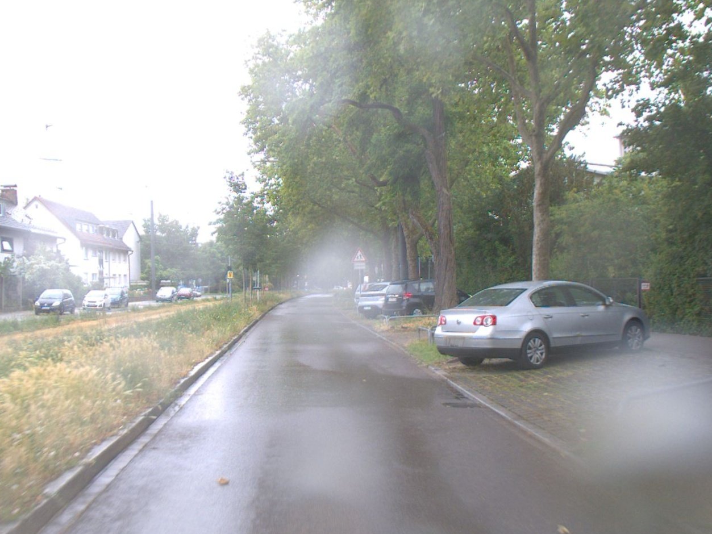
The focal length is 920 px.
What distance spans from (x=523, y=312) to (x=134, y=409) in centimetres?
817

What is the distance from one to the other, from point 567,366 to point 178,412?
25.1ft

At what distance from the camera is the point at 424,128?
3619 cm

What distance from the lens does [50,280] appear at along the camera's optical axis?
6879 cm

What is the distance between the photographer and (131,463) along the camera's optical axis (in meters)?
7.86

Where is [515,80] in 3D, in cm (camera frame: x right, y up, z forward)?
(390, 434, 2273)

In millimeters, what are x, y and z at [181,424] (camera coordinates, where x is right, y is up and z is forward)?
(-1940, -1672, 10110)

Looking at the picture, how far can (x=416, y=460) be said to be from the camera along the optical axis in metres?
8.35

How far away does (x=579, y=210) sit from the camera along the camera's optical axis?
103 ft

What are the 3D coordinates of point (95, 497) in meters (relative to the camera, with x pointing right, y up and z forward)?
(-1.93, -1.62, 6.69)

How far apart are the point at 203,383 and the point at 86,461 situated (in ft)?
24.7

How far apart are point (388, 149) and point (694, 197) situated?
17.1m

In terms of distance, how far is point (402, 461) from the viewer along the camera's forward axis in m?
8.25

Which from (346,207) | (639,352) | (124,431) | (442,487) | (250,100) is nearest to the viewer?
(442,487)

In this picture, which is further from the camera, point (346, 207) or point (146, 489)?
point (346, 207)

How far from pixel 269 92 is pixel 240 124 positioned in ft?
11.5

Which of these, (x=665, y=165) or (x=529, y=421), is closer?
(x=529, y=421)

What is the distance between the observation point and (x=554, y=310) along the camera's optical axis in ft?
53.9

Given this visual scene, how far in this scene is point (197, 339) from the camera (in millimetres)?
19556

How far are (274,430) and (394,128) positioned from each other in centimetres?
2763

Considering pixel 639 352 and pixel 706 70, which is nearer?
pixel 639 352

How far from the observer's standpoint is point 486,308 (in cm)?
1599

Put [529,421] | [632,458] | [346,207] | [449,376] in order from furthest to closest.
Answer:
1. [346,207]
2. [449,376]
3. [529,421]
4. [632,458]
